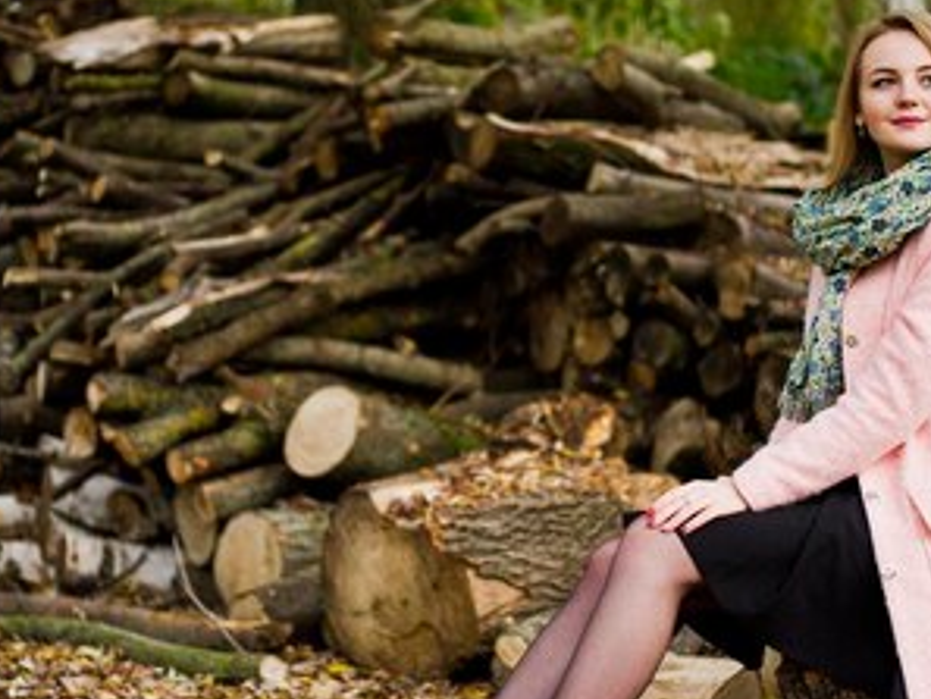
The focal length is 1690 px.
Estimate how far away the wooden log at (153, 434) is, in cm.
512.1
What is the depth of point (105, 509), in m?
5.484
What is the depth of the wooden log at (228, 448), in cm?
507.4
